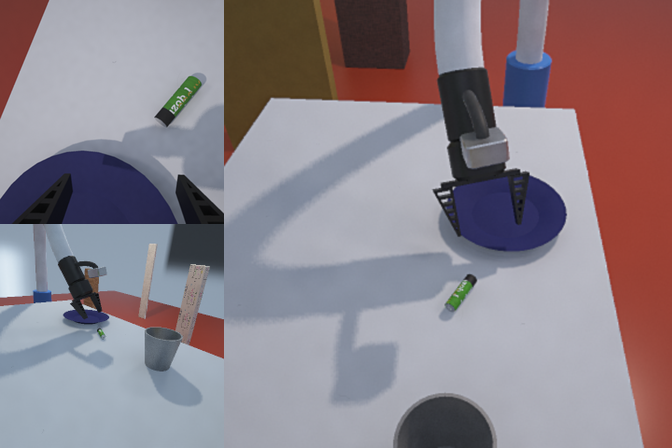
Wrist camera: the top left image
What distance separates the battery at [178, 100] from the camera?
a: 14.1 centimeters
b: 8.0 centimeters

a

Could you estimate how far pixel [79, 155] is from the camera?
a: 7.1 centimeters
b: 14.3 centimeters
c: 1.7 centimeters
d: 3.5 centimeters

b

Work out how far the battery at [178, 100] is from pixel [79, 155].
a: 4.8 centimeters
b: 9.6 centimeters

b

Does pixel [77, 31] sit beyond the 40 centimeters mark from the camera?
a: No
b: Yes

a

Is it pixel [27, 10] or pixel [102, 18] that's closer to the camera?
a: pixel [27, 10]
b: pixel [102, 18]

b

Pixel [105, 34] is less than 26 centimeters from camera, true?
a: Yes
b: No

a

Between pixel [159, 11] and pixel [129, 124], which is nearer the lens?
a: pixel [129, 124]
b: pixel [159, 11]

a

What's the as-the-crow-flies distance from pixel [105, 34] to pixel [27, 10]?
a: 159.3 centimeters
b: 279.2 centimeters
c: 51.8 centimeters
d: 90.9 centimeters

a

